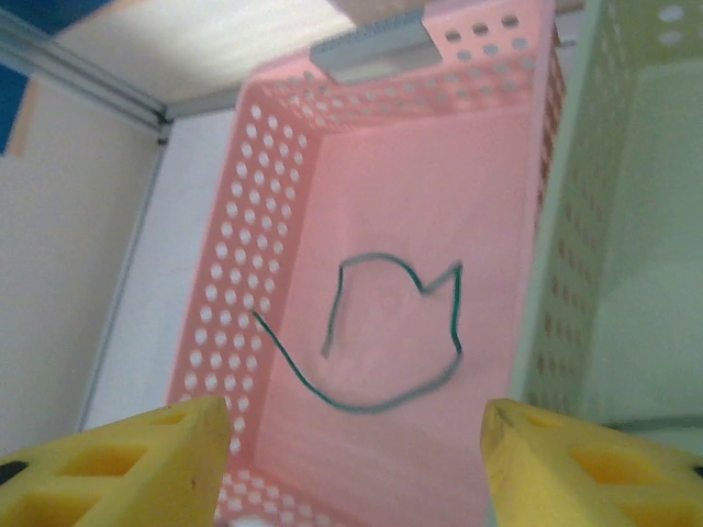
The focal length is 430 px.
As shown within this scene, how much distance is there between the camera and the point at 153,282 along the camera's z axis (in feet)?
1.554

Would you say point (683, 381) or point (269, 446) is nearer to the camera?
point (683, 381)

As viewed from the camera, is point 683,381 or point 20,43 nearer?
point 683,381

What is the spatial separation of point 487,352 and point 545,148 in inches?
4.61

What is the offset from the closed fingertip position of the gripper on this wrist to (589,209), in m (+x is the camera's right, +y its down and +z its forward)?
(0.103, -0.057, 0.092)

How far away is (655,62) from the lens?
0.215 metres

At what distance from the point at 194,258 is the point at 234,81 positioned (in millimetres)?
206

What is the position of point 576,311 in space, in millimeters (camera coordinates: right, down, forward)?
(99, 21, 187)

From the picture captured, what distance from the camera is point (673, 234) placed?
0.656 feet

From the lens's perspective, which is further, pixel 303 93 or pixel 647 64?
pixel 303 93

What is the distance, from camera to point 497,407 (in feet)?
0.282

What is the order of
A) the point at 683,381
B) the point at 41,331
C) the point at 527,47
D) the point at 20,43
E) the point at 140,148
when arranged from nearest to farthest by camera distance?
the point at 683,381 → the point at 527,47 → the point at 20,43 → the point at 41,331 → the point at 140,148

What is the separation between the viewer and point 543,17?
18.2 centimetres

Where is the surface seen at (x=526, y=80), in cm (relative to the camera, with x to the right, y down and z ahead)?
(9.6, -9.9, 23.3)

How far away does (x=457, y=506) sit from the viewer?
0.230 metres

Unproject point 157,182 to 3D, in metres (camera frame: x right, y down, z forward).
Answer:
(-0.233, -0.098, 0.522)

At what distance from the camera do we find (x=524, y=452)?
73mm

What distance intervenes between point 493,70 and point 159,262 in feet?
1.280

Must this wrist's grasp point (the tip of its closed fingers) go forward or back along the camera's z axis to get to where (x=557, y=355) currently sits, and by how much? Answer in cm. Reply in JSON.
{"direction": "forward", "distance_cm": 7.8}

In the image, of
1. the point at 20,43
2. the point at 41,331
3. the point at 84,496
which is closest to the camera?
the point at 84,496

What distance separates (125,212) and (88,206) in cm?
4.8

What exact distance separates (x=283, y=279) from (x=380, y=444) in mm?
139

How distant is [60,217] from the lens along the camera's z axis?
0.540 m

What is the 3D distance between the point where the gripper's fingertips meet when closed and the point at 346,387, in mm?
201

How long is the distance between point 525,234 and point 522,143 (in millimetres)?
114

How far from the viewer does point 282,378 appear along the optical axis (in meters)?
0.322

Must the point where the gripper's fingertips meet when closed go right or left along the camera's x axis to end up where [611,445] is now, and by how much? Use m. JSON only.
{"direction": "right", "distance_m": 0.042}
